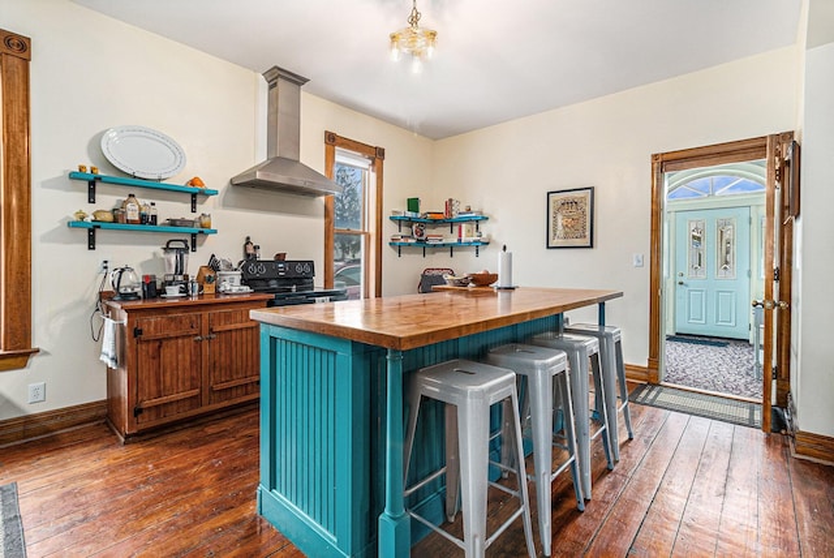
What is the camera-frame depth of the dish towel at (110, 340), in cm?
262.1
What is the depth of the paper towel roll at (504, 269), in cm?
281.2
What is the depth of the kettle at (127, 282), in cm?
292.3
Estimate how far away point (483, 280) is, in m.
2.96
